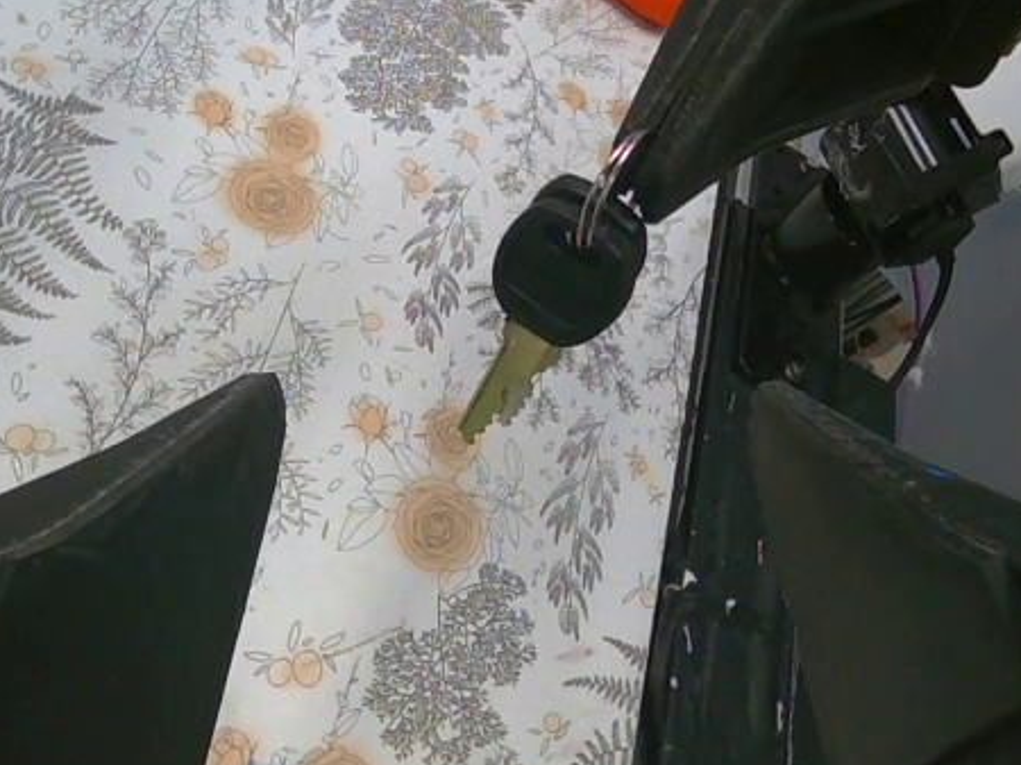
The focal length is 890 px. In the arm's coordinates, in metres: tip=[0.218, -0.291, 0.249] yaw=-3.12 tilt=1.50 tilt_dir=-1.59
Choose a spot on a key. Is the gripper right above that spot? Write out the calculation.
Key: at (563, 291)
Where the gripper would land: (255, 671)
Offset right in the image ≈ 0.000 m
Offset up in the image ≈ 0.010 m
Image right, in the arm's axes = (cos(yaw), sin(yaw)) = (cos(-3.12), sin(-3.12)) = (-1.000, -0.022)
Image up, in the arm's axes = (-sin(yaw), cos(yaw)) = (0.022, -1.000)
Move = offset right × image right + offset up × image up = 0.000 × (-1.000, -0.022) + 0.010 × (0.022, -1.000) = (0.000, -0.010) m
New position = tip + move = (0.218, -0.291) + (0.000, -0.010) = (0.218, -0.301) m
Distance to move = √(0.000² + (-0.010)²) = 0.010 m
Lined up (within 0.02 m)? 0.010 < 0.02, so yes
